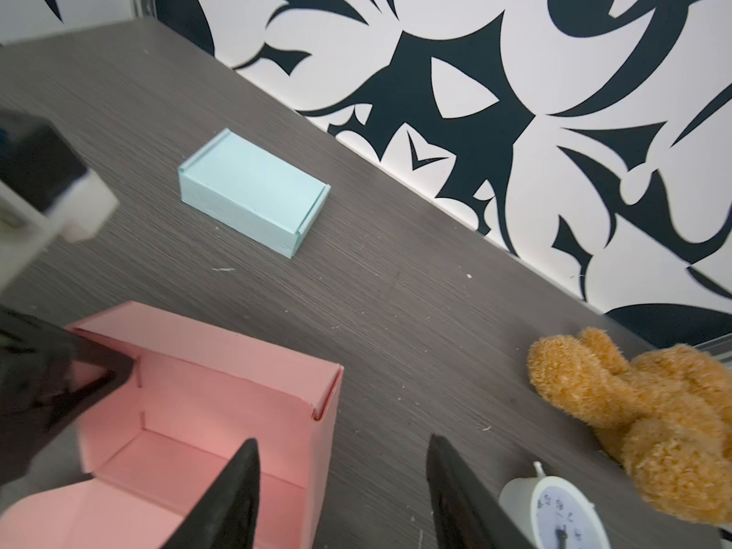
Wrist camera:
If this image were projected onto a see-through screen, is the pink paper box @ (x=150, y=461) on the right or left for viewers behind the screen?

right

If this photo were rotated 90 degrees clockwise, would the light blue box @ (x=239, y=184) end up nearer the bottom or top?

top

